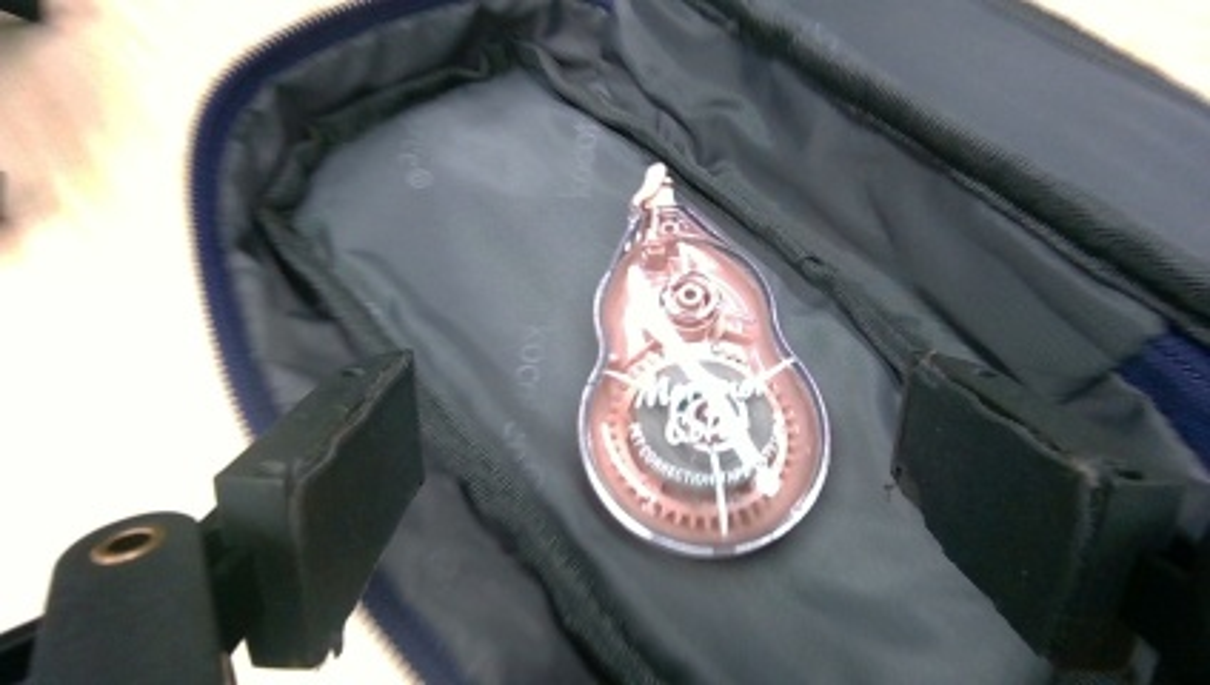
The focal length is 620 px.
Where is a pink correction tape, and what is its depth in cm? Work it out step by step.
Pixel: (703, 420)
Edge pixels: (617, 256), (758, 546)
Span in the image = sqrt((758 - 617)^2 + (546 - 256)^2) = 322 px
Physical span ≈ 7.7 cm
Distance = focal length * physical span / span in the image = 620 * 7.7 / 322 = 14.8 cm
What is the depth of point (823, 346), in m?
0.148
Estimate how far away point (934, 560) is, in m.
0.125
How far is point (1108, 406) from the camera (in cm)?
12.0
